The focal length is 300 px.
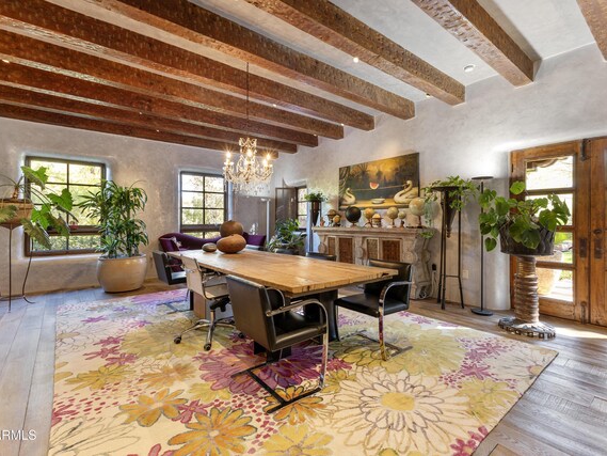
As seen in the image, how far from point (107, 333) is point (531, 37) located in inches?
211

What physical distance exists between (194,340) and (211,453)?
5.13ft

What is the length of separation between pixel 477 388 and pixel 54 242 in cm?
640

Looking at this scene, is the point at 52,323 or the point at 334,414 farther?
the point at 52,323

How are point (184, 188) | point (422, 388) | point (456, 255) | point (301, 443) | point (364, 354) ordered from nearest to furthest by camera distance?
point (301, 443), point (422, 388), point (364, 354), point (456, 255), point (184, 188)

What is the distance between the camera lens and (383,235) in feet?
15.4

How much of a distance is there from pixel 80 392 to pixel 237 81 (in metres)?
3.37

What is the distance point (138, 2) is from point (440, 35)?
8.91 ft

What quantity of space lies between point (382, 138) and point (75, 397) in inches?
203

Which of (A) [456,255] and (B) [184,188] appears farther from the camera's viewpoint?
(B) [184,188]

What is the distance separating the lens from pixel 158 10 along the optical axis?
225cm

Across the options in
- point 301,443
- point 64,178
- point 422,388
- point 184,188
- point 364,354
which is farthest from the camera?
point 184,188

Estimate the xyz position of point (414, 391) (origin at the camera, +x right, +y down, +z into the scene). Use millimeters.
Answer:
(755, 1109, 2030)

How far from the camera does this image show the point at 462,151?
13.9 ft

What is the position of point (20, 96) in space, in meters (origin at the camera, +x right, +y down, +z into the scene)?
(-3.78, -1.75, 3.95)

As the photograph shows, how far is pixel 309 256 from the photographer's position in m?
3.57

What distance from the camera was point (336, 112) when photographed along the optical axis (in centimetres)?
477

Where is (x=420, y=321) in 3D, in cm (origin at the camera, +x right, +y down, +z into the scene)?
(136, 109, 346)

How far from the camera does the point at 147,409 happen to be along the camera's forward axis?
1839mm

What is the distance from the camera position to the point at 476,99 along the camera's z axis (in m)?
4.07

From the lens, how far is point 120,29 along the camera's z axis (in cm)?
279

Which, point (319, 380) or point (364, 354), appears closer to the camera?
point (319, 380)

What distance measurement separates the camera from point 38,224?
366cm
